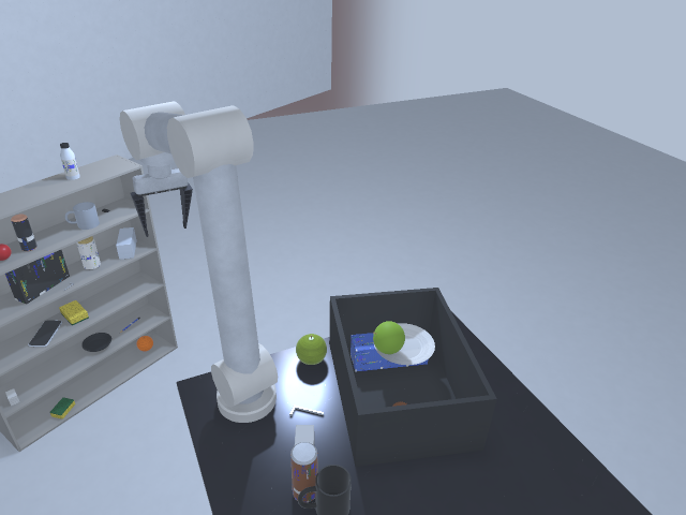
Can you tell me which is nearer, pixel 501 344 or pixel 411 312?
pixel 411 312

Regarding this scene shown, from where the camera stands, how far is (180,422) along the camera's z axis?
7.715ft

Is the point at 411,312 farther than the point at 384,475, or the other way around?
the point at 411,312

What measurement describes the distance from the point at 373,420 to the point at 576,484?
1.550ft

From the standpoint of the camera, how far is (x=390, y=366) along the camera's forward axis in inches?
56.27

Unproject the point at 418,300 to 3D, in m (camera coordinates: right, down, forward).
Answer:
(0.206, 0.119, 1.466)

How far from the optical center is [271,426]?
127.3 centimetres

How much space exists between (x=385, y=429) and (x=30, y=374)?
1.832 m

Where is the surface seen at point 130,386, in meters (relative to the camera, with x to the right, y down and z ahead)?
(-0.997, 0.605, 2.515)

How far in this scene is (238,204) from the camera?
1.049 m

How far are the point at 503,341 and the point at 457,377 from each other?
1613mm

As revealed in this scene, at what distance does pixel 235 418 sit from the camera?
1271mm

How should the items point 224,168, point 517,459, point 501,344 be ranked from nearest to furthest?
point 224,168 < point 517,459 < point 501,344

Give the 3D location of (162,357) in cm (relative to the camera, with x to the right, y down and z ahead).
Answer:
(-90.2, 50.0, 267.8)

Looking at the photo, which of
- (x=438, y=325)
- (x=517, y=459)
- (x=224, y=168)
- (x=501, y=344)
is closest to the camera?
(x=224, y=168)

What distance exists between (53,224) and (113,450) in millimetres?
956

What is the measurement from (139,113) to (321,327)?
1.890 m

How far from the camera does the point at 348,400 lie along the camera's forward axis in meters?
1.212

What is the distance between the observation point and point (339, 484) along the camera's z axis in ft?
3.646

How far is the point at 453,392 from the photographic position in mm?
1367

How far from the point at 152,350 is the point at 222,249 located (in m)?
1.858

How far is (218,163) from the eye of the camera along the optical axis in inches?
38.20
